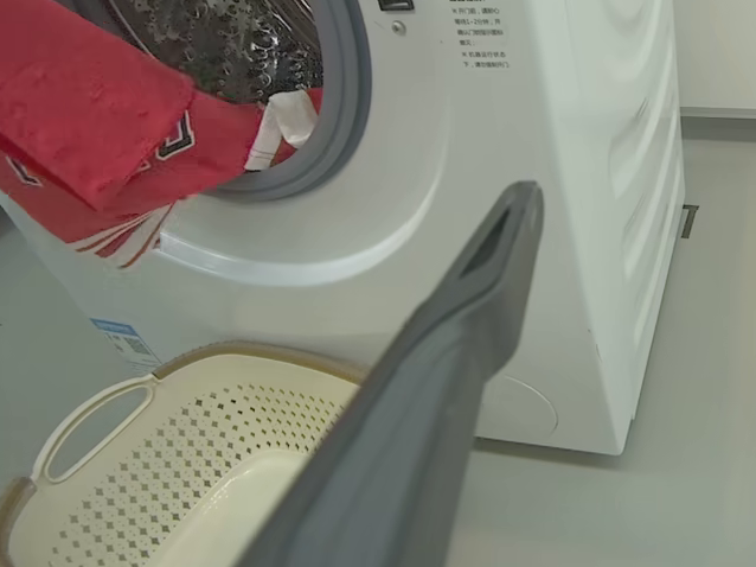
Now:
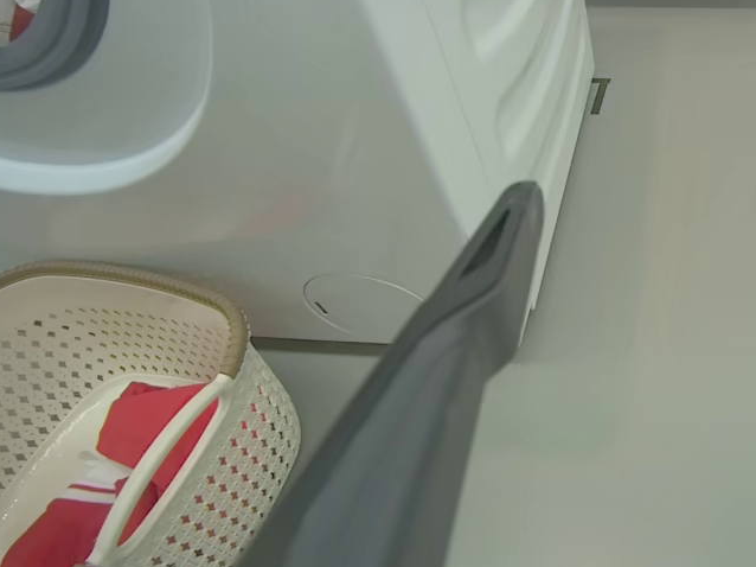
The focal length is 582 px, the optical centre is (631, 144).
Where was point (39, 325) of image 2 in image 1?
[214, 397]
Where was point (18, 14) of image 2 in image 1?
[282, 147]
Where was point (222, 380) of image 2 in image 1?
hidden
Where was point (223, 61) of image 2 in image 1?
[442, 193]
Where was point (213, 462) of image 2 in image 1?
hidden
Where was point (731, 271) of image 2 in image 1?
out of view
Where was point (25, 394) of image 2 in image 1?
[190, 459]
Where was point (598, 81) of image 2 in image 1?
[688, 207]
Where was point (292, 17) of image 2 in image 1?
[503, 165]
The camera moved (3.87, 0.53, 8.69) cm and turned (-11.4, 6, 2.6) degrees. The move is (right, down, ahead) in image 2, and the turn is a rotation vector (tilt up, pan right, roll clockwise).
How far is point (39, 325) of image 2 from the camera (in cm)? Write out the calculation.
Match in image 1: (214, 397)
Lens distortion: too large to triangulate
Estimated depth ≈ 45.3 cm
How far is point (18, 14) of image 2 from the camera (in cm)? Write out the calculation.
Match in image 1: (282, 147)
Lens distortion: too large to triangulate
Estimated depth ≈ 31.6 cm
